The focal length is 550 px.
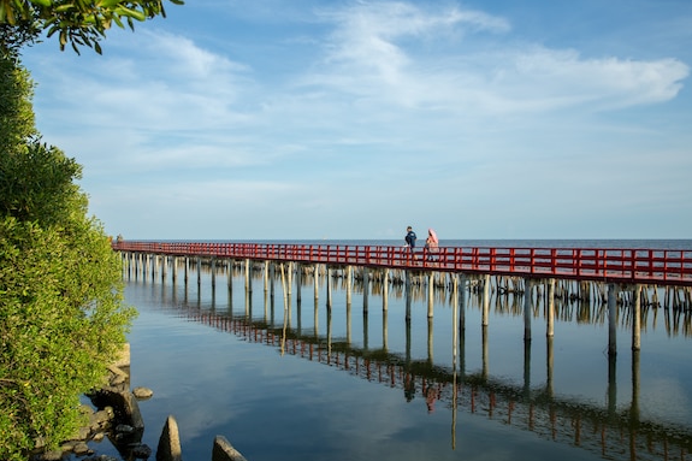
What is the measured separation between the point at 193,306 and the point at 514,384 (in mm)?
24303

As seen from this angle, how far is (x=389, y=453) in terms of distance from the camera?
11.8m

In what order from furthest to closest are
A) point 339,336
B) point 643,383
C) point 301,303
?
point 301,303 → point 339,336 → point 643,383

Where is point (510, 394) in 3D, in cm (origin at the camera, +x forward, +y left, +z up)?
(1620, -483, -480)

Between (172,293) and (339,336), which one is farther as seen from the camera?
(172,293)

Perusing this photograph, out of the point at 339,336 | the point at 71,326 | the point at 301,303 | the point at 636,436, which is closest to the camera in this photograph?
the point at 71,326

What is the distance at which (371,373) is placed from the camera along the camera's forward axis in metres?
18.7

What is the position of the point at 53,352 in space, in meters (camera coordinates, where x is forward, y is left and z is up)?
(9.40, 4.99, -2.08)

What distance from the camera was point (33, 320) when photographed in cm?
850

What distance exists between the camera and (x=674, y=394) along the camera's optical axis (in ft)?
52.0

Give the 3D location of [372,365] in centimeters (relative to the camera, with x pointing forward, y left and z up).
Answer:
(1996, -96, -487)

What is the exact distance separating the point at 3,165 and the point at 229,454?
6.27 m

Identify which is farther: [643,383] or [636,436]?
[643,383]

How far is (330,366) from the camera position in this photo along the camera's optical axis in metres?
19.8

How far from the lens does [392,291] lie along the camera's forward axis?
45948mm

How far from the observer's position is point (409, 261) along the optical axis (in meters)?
27.8

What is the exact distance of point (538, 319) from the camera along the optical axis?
1219 inches

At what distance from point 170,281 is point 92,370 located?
48117 mm

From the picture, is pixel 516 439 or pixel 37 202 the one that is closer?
pixel 37 202

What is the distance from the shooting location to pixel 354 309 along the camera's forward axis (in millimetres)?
34150

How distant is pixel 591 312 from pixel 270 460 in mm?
25620

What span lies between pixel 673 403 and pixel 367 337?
12.8 metres

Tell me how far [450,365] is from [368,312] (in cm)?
1387
